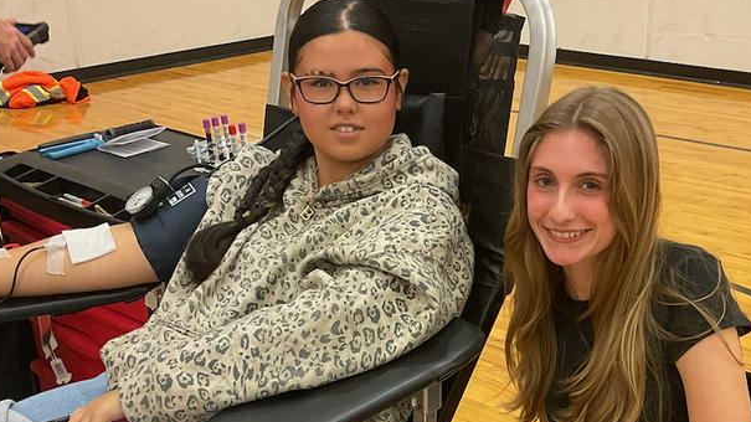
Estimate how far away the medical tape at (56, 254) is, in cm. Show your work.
Edges: (57, 234), (57, 275)
Physical size ≈ 5.8 cm
Apparent size = 275 - 234 = 41 px
Focal length ≈ 1070 px
Distance = focal length * physical size / apparent size = 1070 * 5.8 / 41 = 151.4 cm
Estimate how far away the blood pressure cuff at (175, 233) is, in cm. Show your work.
Edges: (209, 174), (155, 274)
Physical size ≈ 17.0 cm
Apparent size = sqrt((209 - 155)^2 + (274 - 174)^2) = 114 px
Distance = focal length * physical size / apparent size = 1070 * 17.0 / 114 = 159.6 cm
